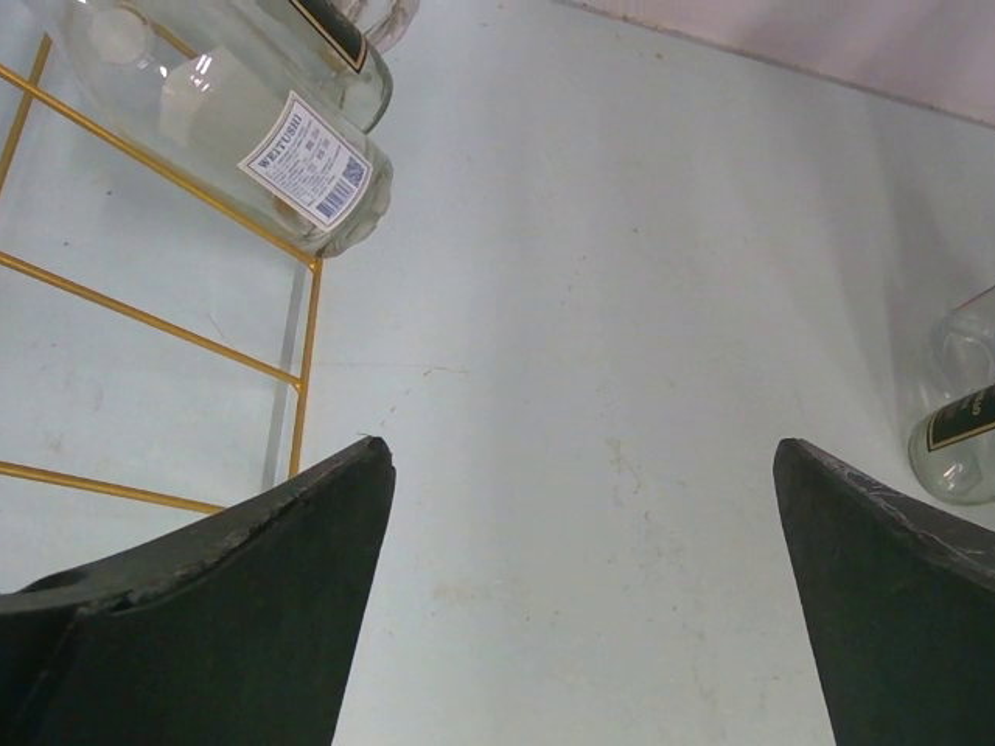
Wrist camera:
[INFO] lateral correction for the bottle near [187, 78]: 19.3 cm left
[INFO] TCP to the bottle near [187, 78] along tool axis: 23.7 cm
